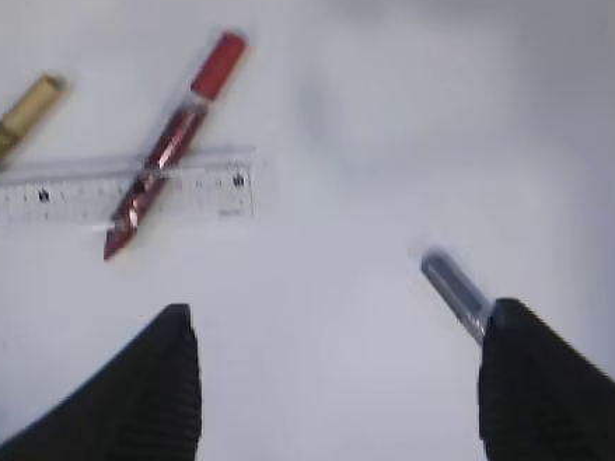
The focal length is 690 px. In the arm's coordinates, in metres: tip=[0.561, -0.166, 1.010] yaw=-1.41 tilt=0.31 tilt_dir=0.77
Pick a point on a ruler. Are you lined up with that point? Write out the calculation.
Ruler: at (206, 189)
Going straight down, the gripper lands at: (406, 153)
Offset right in the image: about -0.100 m
Offset up in the image: about -0.020 m
Image right, in the arm's axes = (cos(yaw), sin(yaw)) = (cos(-1.41), sin(-1.41)) = (0.160, -0.987)
Image up, in the arm's axes = (-sin(yaw), cos(yaw)) = (0.987, 0.160)
Move = offset right * image right + offset up * image up = -0.100 * (0.160, -0.987) + (-0.020) * (0.987, 0.160) = (-0.036, 0.096) m
New position = tip + move = (0.561, -0.166) + (-0.036, 0.096) = (0.525, -0.070) m
Distance to move = sqrt((-0.036)^2 + 0.096^2) = 0.103 m
Lined up (within 0.02 m)? 0.103 >= 0.02, so no
